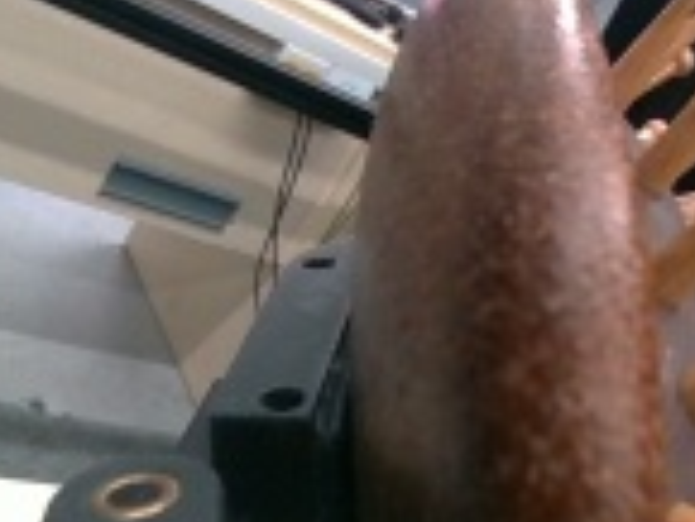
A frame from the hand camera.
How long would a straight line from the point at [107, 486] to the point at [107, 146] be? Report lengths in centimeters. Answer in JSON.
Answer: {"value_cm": 153.6}
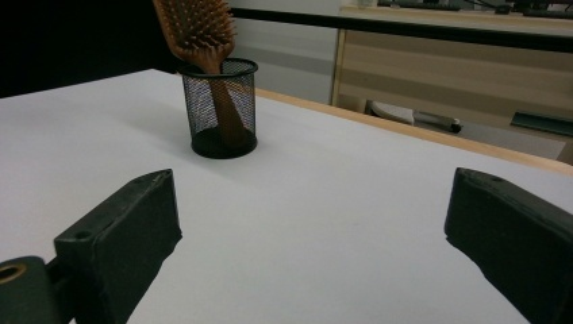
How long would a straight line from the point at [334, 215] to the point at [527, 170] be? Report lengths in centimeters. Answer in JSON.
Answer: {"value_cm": 26.3}
